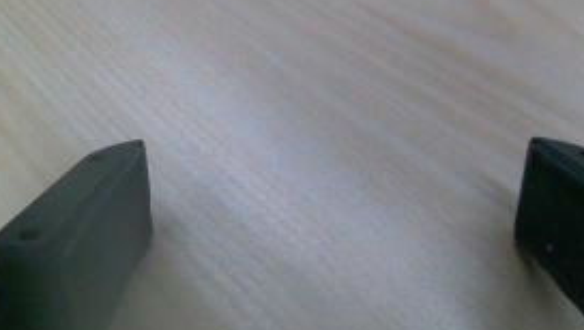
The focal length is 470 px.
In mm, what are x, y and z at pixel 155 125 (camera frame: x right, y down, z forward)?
(-32, -9, 108)

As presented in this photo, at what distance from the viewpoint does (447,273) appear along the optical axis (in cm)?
9.6

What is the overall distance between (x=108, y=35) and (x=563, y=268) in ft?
0.38

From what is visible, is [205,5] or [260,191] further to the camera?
[205,5]

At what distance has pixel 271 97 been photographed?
113 millimetres

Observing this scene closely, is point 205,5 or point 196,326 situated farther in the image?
point 205,5

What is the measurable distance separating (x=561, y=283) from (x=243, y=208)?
6.2 cm

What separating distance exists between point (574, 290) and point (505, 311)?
14 mm

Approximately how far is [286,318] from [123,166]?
45 millimetres

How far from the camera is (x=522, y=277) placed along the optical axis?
0.10 meters

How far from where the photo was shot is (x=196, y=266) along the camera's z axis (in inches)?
3.62

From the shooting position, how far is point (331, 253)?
0.314ft

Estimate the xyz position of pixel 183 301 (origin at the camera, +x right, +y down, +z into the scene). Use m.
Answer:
(-0.020, 0.025, 0.089)

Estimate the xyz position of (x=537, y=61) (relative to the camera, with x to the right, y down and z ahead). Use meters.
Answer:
(0.066, -0.028, 0.123)

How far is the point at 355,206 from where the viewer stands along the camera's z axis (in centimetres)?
10.1

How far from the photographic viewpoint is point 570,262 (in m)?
0.08

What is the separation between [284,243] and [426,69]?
59mm

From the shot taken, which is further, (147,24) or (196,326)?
(147,24)

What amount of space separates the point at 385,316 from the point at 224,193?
4.1cm

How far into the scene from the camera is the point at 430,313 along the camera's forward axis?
0.300 ft

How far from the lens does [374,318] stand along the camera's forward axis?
9.0cm
